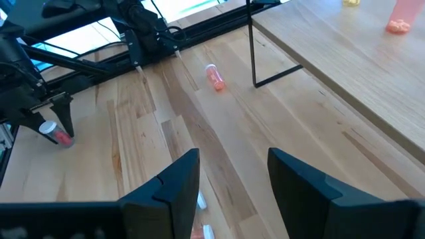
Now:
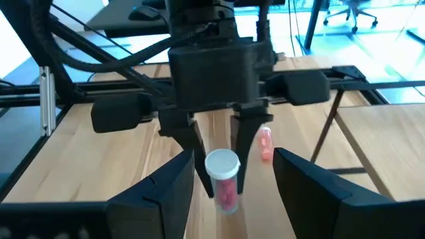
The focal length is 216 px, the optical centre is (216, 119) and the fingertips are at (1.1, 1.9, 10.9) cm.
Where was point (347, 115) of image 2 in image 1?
[262, 19]
